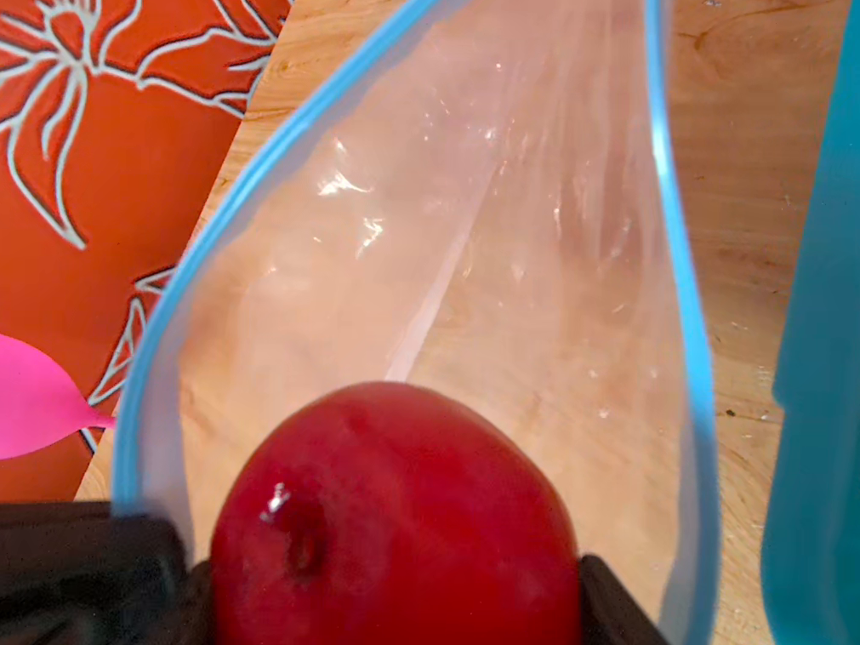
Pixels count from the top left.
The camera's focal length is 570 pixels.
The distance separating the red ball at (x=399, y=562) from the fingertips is 0.02 m.
